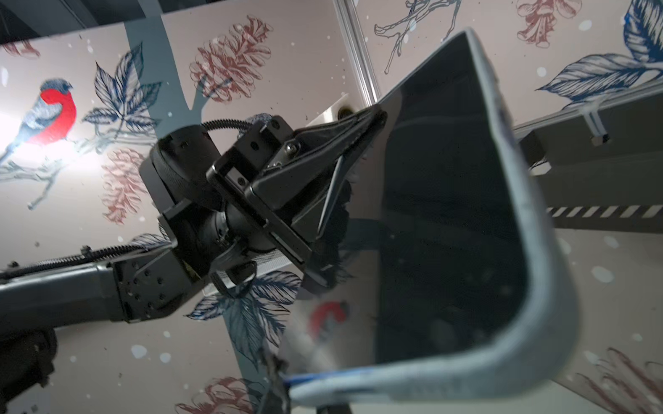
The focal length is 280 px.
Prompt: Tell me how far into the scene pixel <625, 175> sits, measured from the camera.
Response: 23.6 cm

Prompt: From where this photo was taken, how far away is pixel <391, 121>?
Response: 14.0 cm

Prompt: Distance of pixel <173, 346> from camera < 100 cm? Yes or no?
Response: yes

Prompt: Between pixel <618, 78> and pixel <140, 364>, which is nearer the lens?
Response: pixel <618, 78>

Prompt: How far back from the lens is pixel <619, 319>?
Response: 43.7 cm

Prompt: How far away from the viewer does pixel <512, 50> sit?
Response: 45.9 cm

